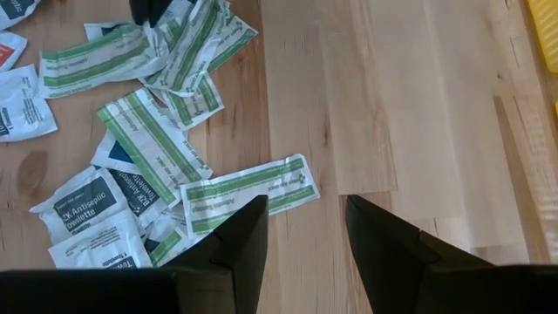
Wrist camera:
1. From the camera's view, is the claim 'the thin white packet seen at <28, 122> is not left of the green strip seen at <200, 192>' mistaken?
yes
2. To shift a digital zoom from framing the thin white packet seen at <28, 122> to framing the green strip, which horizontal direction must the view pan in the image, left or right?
right
